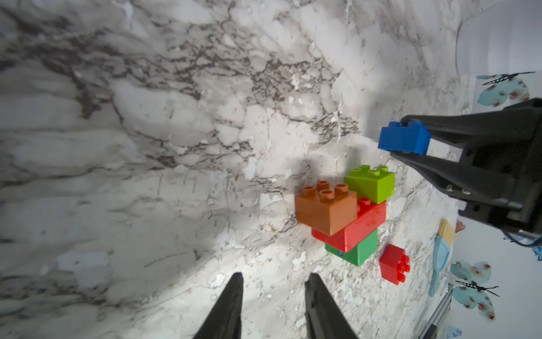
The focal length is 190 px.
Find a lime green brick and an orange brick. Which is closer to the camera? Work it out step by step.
Lime green brick: at (371, 182), depth ≈ 15.5 cm
Orange brick: at (326, 208), depth ≈ 12.1 cm
Compare the depths: 12.1 < 15.5
Answer: orange brick
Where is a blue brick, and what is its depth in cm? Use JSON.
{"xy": [409, 138], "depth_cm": 14.5}
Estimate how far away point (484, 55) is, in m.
0.34
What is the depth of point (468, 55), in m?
0.35
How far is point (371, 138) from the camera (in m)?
0.21
